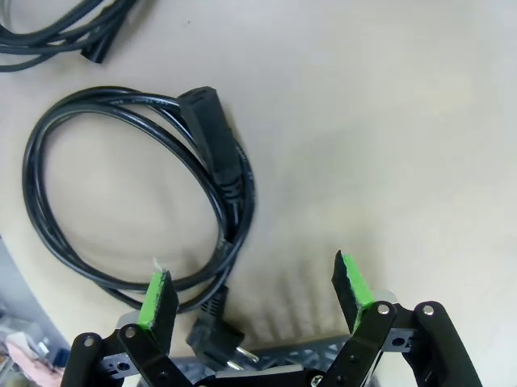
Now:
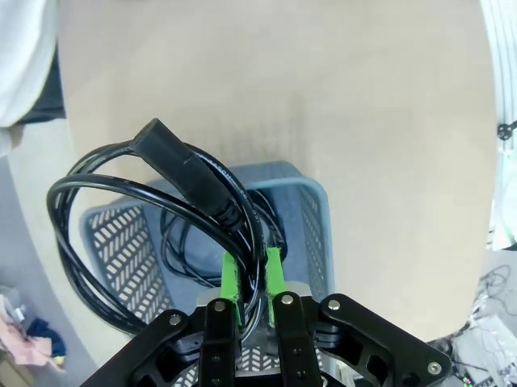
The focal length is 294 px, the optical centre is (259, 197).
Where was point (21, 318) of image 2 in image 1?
[45, 351]
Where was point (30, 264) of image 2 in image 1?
hidden
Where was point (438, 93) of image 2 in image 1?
out of view
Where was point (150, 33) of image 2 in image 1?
[92, 160]
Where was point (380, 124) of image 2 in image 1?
[479, 266]
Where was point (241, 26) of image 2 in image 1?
[266, 137]
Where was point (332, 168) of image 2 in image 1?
hidden
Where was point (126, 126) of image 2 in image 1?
[103, 300]
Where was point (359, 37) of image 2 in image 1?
[475, 139]
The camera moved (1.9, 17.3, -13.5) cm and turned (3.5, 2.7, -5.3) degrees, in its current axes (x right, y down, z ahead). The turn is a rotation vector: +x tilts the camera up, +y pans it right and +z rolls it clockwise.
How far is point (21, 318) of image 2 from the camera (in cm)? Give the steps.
Match in image 1: (45, 351)
Lens distortion: too large to triangulate
Depth ≈ 152.4 cm
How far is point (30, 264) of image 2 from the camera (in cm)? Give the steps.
Match in image 1: hidden, so can't triangulate
Depth ≈ 148.6 cm
